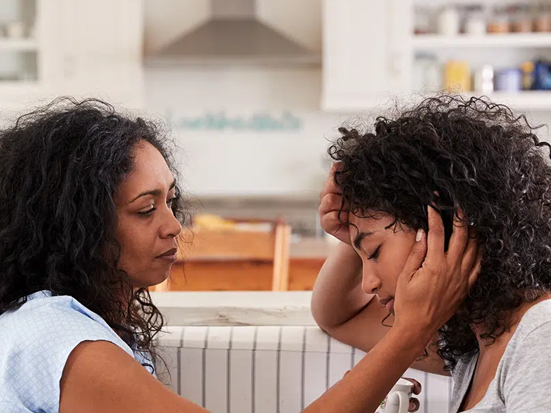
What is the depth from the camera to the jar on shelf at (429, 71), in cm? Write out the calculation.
Edges: (427, 54), (427, 92)
Actual size across the line of sight ≈ 20.1 cm
Apparent size = 92 − 54 = 38 px
Focal length ≈ 980 px
Distance from the camera = focal length × actual size / apparent size = 980 × 20.1 / 38 = 518.4 cm
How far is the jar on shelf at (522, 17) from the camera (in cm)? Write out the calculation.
Edges: (521, 6), (521, 33)
Actual size across the line of sight ≈ 14.5 cm
Apparent size = 33 − 6 = 27 px
Distance from the camera = focal length × actual size / apparent size = 980 × 14.5 / 27 = 526.3 cm
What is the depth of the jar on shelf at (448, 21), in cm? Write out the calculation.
Edges: (448, 6), (448, 36)
Actual size across the line of sight ≈ 15.4 cm
Apparent size = 36 − 6 = 30 px
Distance from the camera = focal length × actual size / apparent size = 980 × 15.4 / 30 = 503.1 cm
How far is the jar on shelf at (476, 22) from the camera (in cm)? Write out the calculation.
Edges: (474, 6), (474, 35)
Actual size across the line of sight ≈ 15.1 cm
Apparent size = 35 − 6 = 29 px
Distance from the camera = focal length × actual size / apparent size = 980 × 15.1 / 29 = 510.3 cm
